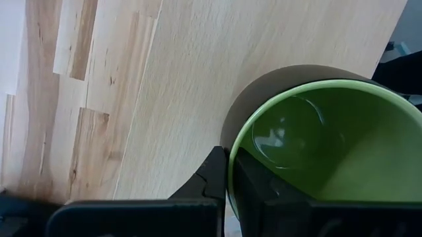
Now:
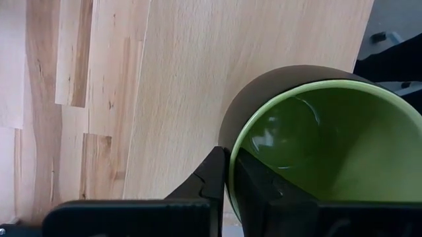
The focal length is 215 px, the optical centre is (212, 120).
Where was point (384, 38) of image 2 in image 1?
[392, 48]
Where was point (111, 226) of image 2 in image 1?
on the gripper
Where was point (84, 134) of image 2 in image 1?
[80, 108]
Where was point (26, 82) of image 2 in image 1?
[23, 46]
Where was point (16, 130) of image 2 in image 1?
[8, 96]
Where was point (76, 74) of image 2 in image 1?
[78, 44]
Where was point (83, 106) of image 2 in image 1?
[82, 79]
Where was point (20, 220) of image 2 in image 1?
[5, 190]
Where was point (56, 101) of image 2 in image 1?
[54, 70]
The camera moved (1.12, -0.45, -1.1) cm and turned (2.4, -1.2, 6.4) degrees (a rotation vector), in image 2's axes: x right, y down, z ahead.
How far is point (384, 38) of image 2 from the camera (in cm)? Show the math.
Same point in image 1: (392, 48)
Lens distortion: small
Without the rotation = (392, 48) rotated by (-2.4, 1.2, -6.4) degrees = (388, 37)
Disparity in x = 388 - 384 = 4 px, too small to triangulate
Depth ≈ 116.3 cm
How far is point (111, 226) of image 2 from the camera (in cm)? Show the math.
Same point in image 1: it moves with the camera, so can't triangulate
Depth ≈ 3.6 cm
